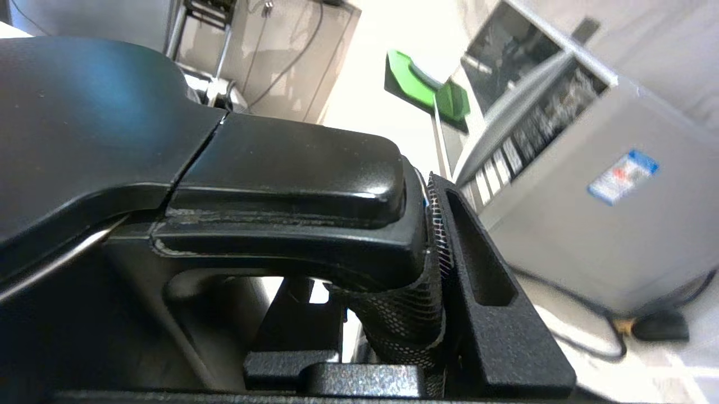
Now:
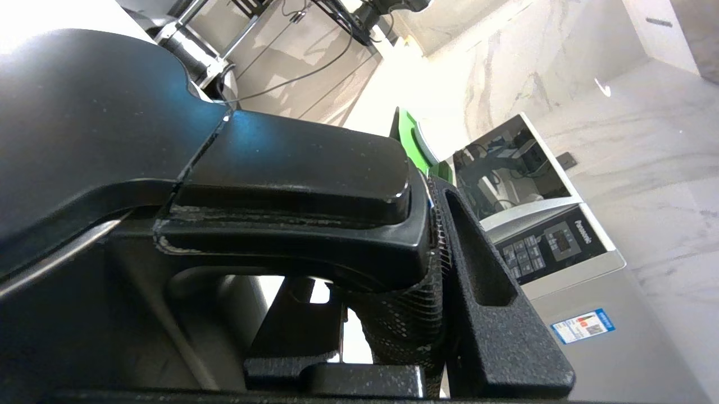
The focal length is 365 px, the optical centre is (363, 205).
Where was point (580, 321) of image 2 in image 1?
[617, 172]
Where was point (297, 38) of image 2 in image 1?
[278, 30]
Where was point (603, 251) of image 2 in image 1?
[606, 87]
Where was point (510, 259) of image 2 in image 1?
[521, 141]
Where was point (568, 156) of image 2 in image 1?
[587, 22]
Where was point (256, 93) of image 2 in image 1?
[259, 97]
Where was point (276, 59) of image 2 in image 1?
[268, 59]
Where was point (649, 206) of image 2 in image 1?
[694, 31]
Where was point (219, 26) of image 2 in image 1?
[207, 52]
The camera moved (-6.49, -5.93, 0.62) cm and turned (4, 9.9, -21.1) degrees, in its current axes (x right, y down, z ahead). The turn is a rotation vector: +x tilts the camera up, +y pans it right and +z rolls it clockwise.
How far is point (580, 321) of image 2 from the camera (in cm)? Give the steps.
In image 1: (617, 172)
Lens distortion: small
With the camera's turn undone = (617, 172) rotated by (-4, -9.9, 21.1) degrees = (526, 273)
Shift in x = 526 - 580 = -54 px
Pixels from centre = 526 - 363 = 163 px
Depth = (focal length * move right - pixels from centre * move ahead) / shift = (365 * (-6.49) - 163 * 0.62) / (-54) = (-2368.85 - 101.06) / (-54) = -2469.91 / (-54) = 45.7 cm
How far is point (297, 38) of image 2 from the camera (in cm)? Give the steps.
In image 1: (278, 30)
Lens distortion: small
With the camera's turn undone = (278, 30) rotated by (-4, -9.9, 21.1) degrees = (280, 23)
Shift in x = 280 - 297 = -17 px
Pixels from centre = 280 - 363 = -83 px
Depth = (focal length * move right - pixels from centre * move ahead) / shift = (365 * (-6.49) - (-83) * 0.62) / (-17) = (-2368.85 - (-51.46)) / (-17) = -2317.39 / (-17) = 136.3 cm
